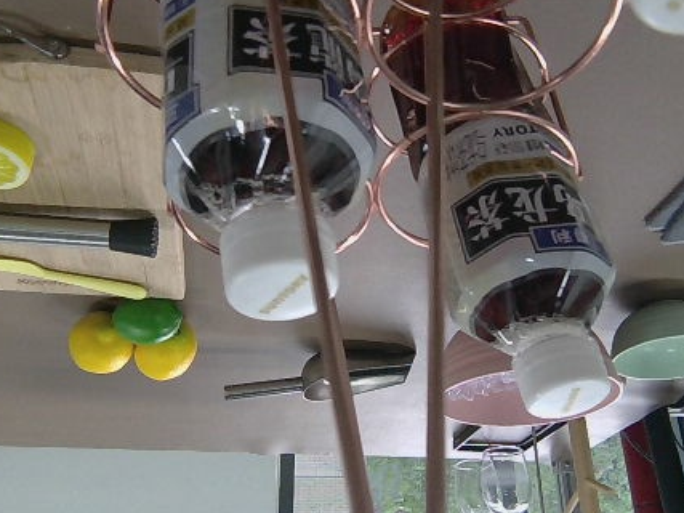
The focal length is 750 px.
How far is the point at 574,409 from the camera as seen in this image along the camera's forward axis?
0.886 ft

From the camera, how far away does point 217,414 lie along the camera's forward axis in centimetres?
112.8

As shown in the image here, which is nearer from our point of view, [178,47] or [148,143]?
[178,47]

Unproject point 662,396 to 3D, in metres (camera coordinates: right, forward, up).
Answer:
(0.471, 1.081, -0.206)

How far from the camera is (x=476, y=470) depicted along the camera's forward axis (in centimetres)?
120.6

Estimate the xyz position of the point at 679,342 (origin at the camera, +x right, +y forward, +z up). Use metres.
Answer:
(0.366, 0.796, -0.093)

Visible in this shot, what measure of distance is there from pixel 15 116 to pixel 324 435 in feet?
2.808

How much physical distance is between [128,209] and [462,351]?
14.17 inches

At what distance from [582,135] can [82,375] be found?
28.05 inches

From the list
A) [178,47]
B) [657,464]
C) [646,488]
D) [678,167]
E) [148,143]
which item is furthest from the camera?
[646,488]

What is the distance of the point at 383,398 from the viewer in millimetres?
1076

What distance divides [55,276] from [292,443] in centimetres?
68.9

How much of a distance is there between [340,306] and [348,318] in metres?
0.030

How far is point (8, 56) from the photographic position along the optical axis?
1.503ft

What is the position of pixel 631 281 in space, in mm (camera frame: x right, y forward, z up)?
(298, 757, -25)

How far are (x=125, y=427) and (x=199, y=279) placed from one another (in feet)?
1.780

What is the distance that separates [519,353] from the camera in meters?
0.273

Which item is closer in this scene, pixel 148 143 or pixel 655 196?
pixel 148 143

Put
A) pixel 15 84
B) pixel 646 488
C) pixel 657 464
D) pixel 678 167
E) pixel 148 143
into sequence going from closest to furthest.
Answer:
pixel 15 84 < pixel 148 143 < pixel 678 167 < pixel 657 464 < pixel 646 488

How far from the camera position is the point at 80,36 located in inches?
18.12

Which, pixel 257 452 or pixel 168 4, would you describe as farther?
pixel 257 452

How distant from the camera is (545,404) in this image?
26.5cm

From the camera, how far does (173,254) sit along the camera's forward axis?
66.8cm
